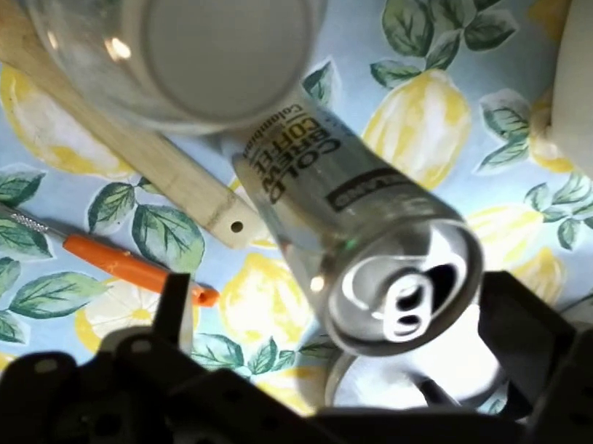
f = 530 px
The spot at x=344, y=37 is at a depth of 284 mm.
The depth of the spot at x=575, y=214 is 414 mm.
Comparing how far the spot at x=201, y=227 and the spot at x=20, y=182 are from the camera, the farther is the spot at x=201, y=227.
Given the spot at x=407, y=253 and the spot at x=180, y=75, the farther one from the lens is the spot at x=407, y=253.
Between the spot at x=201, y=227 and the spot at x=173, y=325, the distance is 196 mm.
